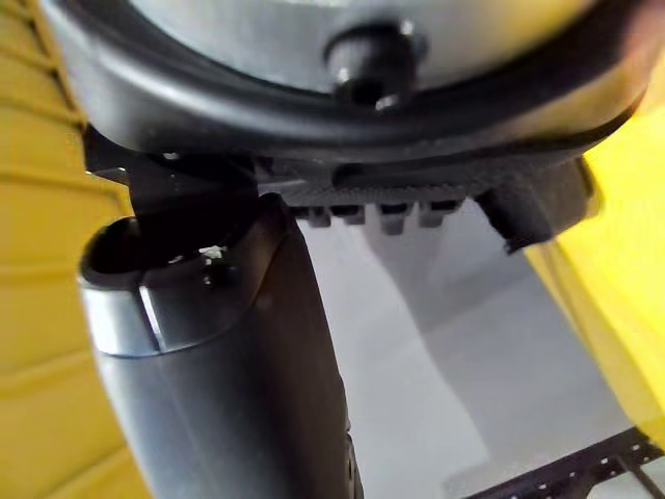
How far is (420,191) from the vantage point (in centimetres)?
7.5

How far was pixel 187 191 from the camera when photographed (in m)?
0.06

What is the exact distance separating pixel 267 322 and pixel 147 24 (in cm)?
5.2

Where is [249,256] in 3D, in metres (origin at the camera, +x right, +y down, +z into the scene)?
(-0.016, 0.000, 0.057)

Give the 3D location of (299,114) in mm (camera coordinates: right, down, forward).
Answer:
(-6, -23, 51)

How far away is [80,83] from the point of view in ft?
0.17

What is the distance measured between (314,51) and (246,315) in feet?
0.14

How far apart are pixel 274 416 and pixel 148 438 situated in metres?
0.02

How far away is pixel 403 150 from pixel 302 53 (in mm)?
22

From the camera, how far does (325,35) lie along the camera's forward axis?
0.144ft

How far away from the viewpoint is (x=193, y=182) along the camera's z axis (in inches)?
2.38

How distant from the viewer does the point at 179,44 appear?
1.89 inches

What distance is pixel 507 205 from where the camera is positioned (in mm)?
142

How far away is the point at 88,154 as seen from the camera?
63mm

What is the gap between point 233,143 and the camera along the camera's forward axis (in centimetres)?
5.5

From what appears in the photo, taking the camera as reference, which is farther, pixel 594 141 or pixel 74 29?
pixel 594 141

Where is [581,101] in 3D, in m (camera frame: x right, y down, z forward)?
(0.041, -0.026, 0.053)

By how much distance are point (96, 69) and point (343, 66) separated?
40 mm
